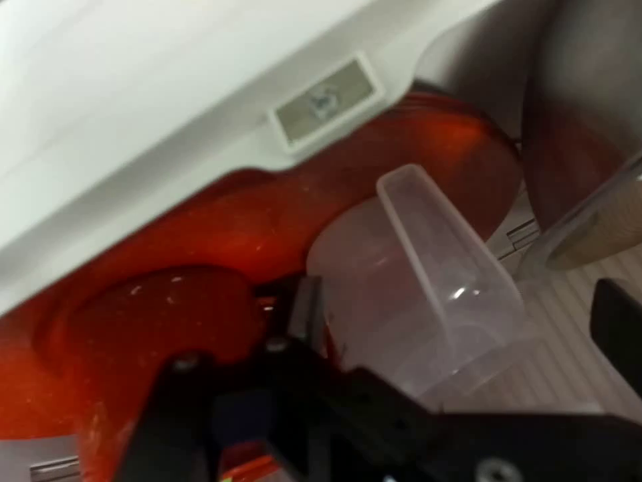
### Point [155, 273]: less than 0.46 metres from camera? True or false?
true

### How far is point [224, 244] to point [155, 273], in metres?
0.030

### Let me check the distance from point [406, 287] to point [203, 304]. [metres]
0.082

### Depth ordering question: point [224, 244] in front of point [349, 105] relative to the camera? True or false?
false

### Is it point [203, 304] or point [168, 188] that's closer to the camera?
point [168, 188]

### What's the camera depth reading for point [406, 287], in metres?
0.177

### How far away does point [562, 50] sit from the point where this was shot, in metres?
0.151

